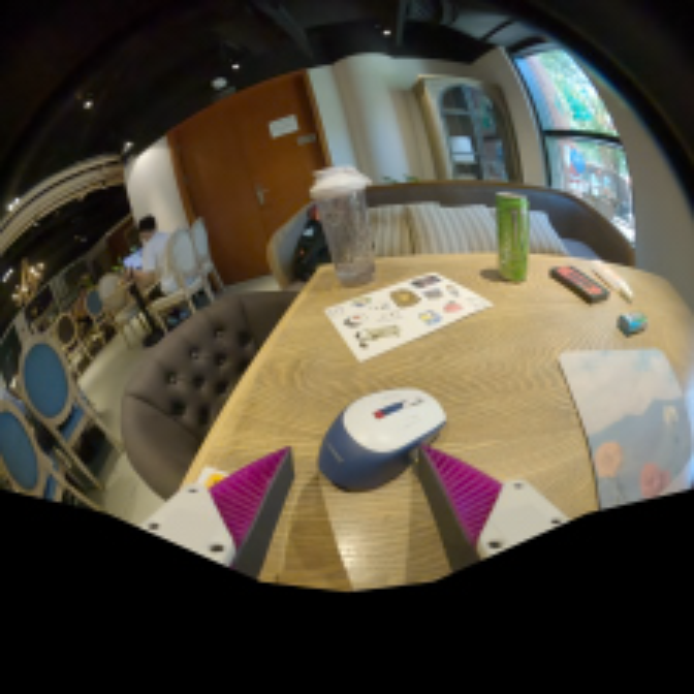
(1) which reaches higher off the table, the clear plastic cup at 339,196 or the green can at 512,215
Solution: It's the clear plastic cup.
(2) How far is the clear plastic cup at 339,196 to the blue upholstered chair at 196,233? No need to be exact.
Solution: They're about 2.80 m apart.
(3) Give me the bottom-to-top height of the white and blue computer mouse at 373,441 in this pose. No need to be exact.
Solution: I'd say 0.03 m.
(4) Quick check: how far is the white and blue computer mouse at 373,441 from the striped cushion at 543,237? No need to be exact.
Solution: Straight line: 1.28 m.
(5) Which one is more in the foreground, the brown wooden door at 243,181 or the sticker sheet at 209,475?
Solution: That's the sticker sheet.
